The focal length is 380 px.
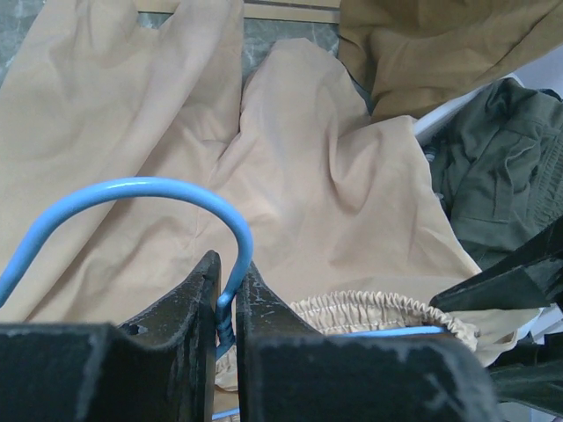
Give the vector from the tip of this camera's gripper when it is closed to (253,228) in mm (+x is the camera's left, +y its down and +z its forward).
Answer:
(9, -1, 243)

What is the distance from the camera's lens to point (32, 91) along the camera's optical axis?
12.54 inches

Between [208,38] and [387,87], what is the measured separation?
9.37 inches

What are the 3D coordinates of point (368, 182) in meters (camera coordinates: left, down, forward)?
(-0.099, -0.033, 0.450)

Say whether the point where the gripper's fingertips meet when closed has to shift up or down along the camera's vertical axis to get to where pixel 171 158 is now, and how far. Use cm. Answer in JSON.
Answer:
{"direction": "up", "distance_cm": 7.0}

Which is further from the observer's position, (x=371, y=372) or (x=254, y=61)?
(x=254, y=61)

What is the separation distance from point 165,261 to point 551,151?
0.490 m

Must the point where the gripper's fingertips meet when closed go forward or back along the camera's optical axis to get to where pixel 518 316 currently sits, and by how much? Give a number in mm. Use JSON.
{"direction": "forward", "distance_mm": 81}

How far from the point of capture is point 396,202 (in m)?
0.441

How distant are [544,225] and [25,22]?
0.624 m

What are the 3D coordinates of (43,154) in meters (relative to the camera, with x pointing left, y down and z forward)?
(0.207, -0.050, 0.312)

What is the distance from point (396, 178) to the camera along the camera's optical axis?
0.440 meters

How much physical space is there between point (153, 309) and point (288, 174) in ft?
1.152

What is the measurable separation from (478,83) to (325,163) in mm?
185

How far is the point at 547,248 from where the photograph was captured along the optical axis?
203 mm

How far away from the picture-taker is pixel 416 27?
466 millimetres

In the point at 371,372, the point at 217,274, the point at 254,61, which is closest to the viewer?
the point at 371,372

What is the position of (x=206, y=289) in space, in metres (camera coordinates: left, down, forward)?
(0.020, 0.021, 0.100)

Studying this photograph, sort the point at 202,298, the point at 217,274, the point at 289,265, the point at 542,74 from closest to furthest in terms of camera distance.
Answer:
the point at 202,298, the point at 217,274, the point at 289,265, the point at 542,74

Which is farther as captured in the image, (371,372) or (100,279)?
(100,279)

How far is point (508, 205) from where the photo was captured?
1.536 ft

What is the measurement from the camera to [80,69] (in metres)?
0.335

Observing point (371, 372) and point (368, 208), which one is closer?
point (371, 372)

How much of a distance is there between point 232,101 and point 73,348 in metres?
0.427

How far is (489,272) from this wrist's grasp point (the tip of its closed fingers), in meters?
0.148

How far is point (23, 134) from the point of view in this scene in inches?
12.06

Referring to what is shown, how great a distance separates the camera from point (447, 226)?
41.7 cm
